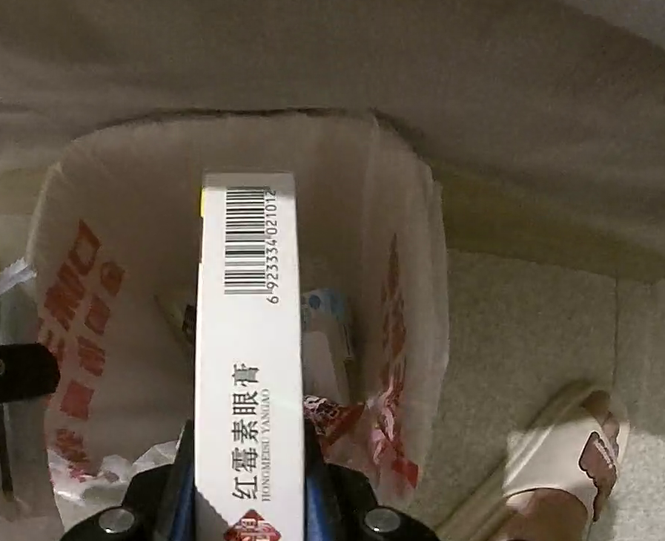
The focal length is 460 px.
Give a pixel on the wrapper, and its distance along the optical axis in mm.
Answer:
[7,442], 113 mm

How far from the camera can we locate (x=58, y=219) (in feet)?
0.797

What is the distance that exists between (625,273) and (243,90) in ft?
1.415

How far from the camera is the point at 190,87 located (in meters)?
0.198

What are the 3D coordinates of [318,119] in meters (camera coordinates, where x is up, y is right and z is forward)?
(0.078, -0.005, 0.228)

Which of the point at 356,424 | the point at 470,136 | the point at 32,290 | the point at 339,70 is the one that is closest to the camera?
the point at 32,290

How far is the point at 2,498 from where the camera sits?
0.353 feet

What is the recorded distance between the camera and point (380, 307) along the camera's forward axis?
324mm

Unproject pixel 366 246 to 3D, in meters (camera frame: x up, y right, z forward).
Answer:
(0.018, 0.025, 0.337)

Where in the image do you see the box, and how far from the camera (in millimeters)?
(249, 383), 95 millimeters

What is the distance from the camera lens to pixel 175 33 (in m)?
0.156

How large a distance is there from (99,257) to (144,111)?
0.117m

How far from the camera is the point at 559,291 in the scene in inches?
17.42

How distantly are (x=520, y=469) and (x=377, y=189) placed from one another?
0.286 m

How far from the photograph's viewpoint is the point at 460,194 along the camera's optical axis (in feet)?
1.006

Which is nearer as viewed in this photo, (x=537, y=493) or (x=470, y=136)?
(x=470, y=136)

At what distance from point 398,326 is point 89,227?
0.675ft

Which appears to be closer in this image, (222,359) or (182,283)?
(222,359)

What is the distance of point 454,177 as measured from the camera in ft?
0.915
